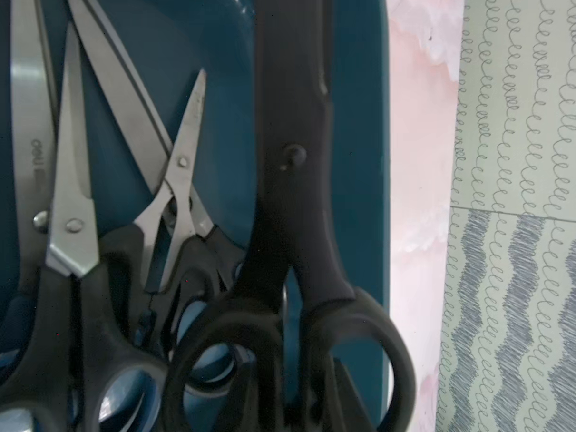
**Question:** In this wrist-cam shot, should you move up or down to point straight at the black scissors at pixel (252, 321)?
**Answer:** Up

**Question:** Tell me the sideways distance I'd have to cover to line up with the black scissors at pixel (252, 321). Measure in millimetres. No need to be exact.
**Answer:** 9 mm left

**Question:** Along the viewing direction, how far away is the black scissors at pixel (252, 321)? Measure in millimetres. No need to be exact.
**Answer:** 82 mm

